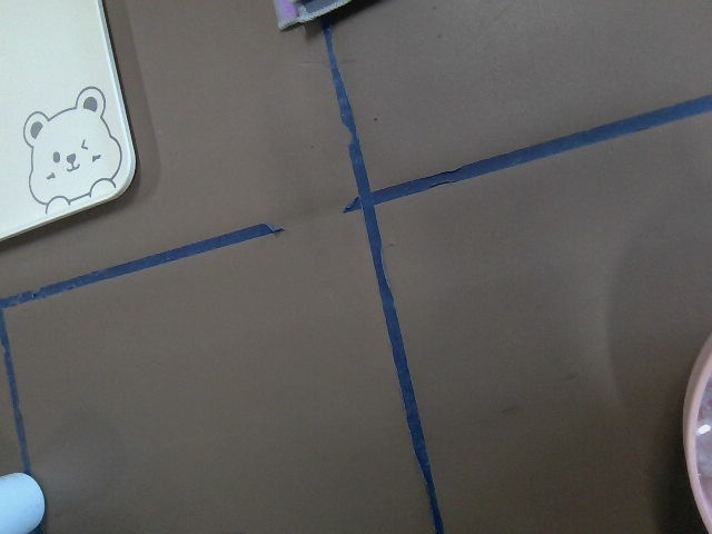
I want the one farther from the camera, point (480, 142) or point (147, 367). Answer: As for point (480, 142) and point (147, 367), the farther away is point (147, 367).
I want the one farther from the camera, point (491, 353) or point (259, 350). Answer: As for point (491, 353) and point (259, 350), the farther away is point (259, 350).
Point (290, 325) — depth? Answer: Point (290, 325) is at a depth of 413 mm.
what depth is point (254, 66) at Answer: The depth of point (254, 66) is 421 mm.
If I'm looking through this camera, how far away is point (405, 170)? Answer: Point (405, 170) sits 383 mm from the camera.
